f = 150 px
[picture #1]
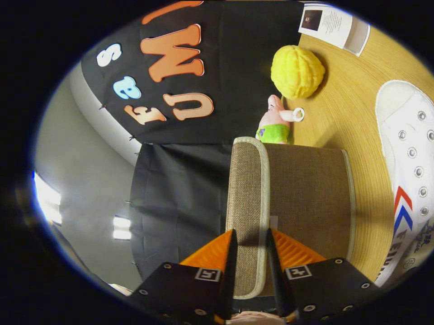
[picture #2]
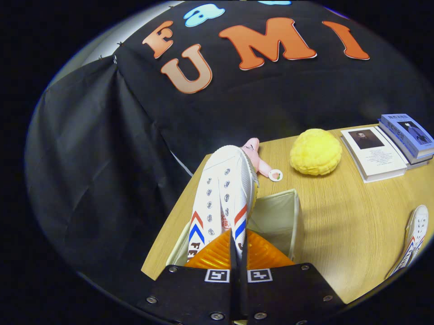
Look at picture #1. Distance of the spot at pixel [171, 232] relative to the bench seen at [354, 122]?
That's roughly 127.9 centimetres.
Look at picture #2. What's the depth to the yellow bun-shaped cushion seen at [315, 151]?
31.8 centimetres from the camera.
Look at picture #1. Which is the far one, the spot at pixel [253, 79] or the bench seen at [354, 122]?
Probably the spot at pixel [253, 79].
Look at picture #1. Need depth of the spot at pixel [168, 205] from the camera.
That's 113.3 centimetres.
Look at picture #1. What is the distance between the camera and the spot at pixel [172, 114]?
I'd say 100.6 centimetres.
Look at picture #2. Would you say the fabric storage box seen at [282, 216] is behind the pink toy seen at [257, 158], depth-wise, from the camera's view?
no
